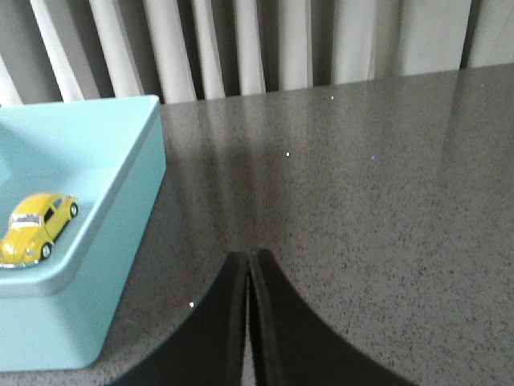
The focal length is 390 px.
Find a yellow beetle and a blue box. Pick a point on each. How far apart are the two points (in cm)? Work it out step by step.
Yellow beetle: at (40, 217), depth ≈ 39.2 cm
Blue box: at (93, 150), depth ≈ 53.6 cm
Gap across the image ≈ 7.5 cm
Depth gap = 53.6 − 39.2 = 14.4 cm
Total distance = √(gap across the image² + depth gap²) = √(7.5² + 14.4²) = 16.2 cm
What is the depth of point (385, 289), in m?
0.336
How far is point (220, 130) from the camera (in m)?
0.639
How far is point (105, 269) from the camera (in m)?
0.308
